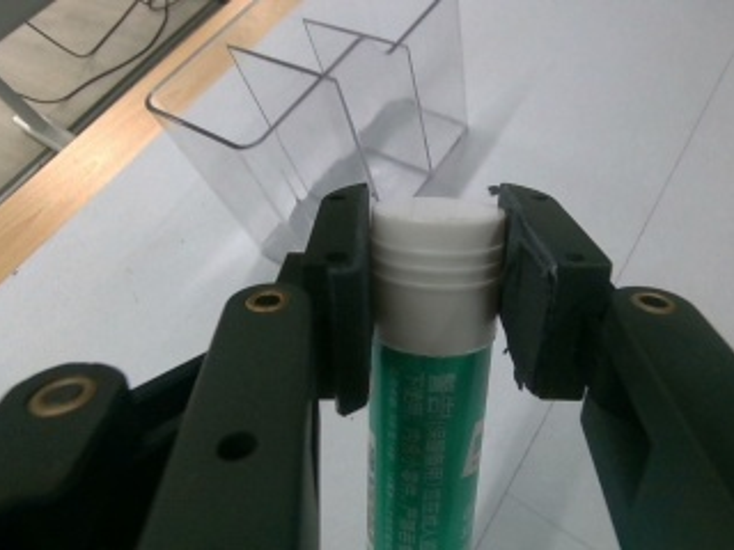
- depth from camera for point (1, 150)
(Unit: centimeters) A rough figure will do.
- 153 cm
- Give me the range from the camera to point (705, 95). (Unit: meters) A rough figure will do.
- 0.26 m
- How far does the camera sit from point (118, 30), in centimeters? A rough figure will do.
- 178 cm
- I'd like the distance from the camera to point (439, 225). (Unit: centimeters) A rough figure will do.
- 10 cm
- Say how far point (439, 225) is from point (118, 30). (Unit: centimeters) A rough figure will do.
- 208 cm
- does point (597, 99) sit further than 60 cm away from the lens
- no
